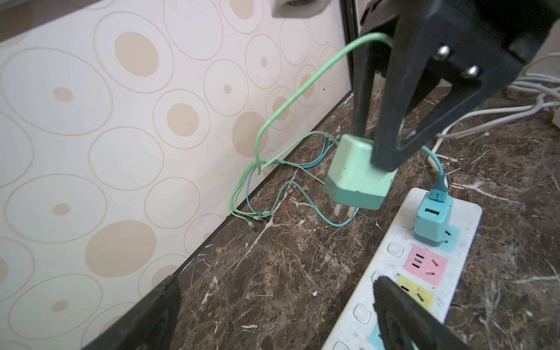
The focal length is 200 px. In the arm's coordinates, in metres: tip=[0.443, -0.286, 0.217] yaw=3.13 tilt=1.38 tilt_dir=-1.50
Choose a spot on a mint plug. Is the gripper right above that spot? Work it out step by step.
Mint plug: pixel (354, 178)
Going straight down, the gripper lands: below the image
Offset right in the image ~ 0.055 m
Offset up in the image ~ 0.063 m
Image right, in the arm's axes = (cos(yaw), sin(yaw)) = (cos(3.13), sin(3.13)) = (-1.000, 0.012)
Image up, in the arm's axes = (-sin(yaw), cos(yaw)) = (-0.012, -1.000)
Move = offset right * image right + offset up * image up = 0.055 * (-1.000, 0.012) + 0.063 * (-0.012, -1.000) = (-0.056, -0.062) m
Target = tip + move = (0.443, -0.286) + (-0.056, -0.062) = (0.387, -0.348) m
Distance to move = sqrt((-0.056)**2 + (-0.062)**2) = 0.084 m
Lined up (within 0.02 m)? 0.084 >= 0.02, so no
